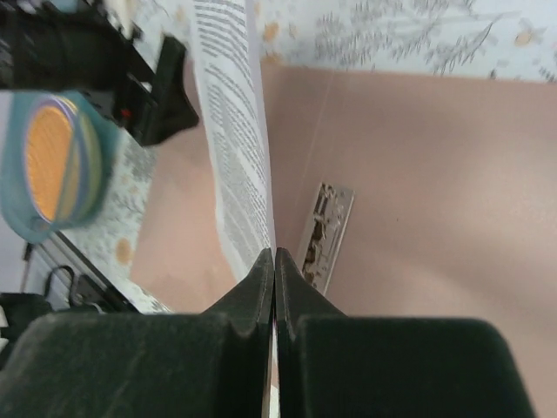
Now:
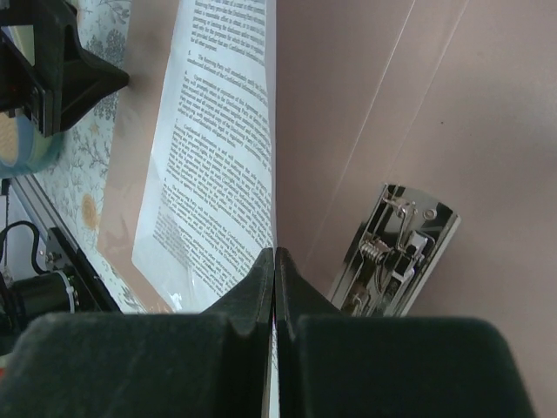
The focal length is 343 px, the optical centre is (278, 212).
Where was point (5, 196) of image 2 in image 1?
[25, 261]
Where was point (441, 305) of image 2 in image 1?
[361, 241]
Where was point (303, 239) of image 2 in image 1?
[288, 227]
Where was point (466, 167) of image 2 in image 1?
[361, 173]
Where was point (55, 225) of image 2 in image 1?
[84, 271]
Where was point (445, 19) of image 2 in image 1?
[343, 112]
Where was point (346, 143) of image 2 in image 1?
[306, 171]
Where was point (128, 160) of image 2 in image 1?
[163, 206]
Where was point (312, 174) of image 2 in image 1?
[290, 190]
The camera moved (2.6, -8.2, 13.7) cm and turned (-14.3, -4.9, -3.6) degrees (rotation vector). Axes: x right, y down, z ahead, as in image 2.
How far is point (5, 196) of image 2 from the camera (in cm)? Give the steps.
Same point in image 1: (25, 261)
Lens distortion: small
With the camera's turn undone = (25, 261) rotated by (14.3, 4.9, 3.6) degrees = (68, 160)
Disparity in x = 68 - 5 = 63 px
Pixels from centre = 68 - 278 = -210 px
Depth = (focal length * move right - pixels from centre * move ahead) / disparity = (343 * 2.6 - (-210) * 13.7) / 63 = (891.8 - (-2877)) / 63 = 3768.8 / 63 = 59.8 cm
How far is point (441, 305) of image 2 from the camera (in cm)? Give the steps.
Same point in image 1: (361, 241)
Lens distortion: small
With the camera's turn undone = (361, 241) rotated by (14.3, 4.9, 3.6) degrees = (394, 161)
Disparity in y = 161 - 305 = -144 px
Pixels from centre = 161 - 212 = -51 px
Depth = (focal length * move down - pixels from centre * move ahead) / disparity = (343 * (-8.2) - (-51) * 13.7) / (-144) = (-2812.6 - (-698.7)) / (-144) = -2113.9 / (-144) = 14.7 cm
